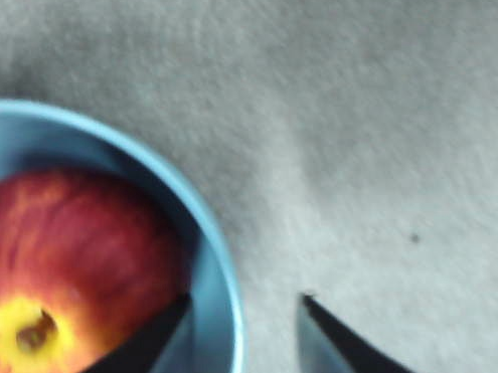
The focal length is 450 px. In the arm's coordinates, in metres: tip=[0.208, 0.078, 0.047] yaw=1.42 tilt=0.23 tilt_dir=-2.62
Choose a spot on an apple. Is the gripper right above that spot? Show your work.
Apple: pixel (57, 259)
Going straight down, the gripper lands at: (247, 305)
Error right in the image ≈ -0.046 m
Error up in the image ≈ 0.017 m
Image right, in the arm's axes = (cos(yaw), sin(yaw)) = (cos(1.42), sin(1.42)) = (0.150, 0.989)
Image up, in the arm's axes = (-sin(yaw), cos(yaw)) = (-0.989, 0.150)
Move = error right × image right + error up × image up = -0.046 × (0.150, 0.989) + 0.017 × (-0.989, 0.150) = (-0.024, -0.043) m
Target = tip + move = (0.208, 0.078) + (-0.024, -0.043) = (0.184, 0.035) m
Distance to move = √((-0.024)² + (-0.043)²) = 0.049 m
Lined up (within 0.02 m)? 0.049 ≥ 0.02, so no
